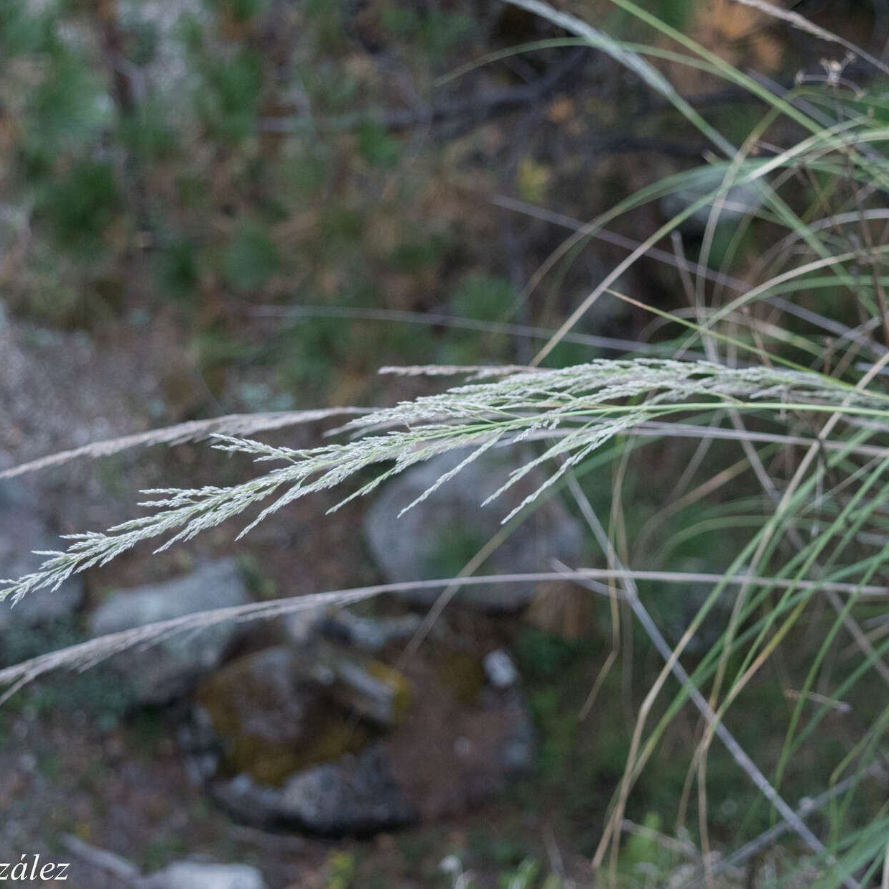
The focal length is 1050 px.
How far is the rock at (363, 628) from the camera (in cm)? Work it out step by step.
Opposite edges: (317, 623), (415, 630)
Physical span ≈ 25.7 cm
Span in pixels = √((415 - 317)² + (630 - 623)²) = 98 px
Depth = focal length · physical span / span in pixels = 1050 · 25.7 / 98 = 275.4 cm
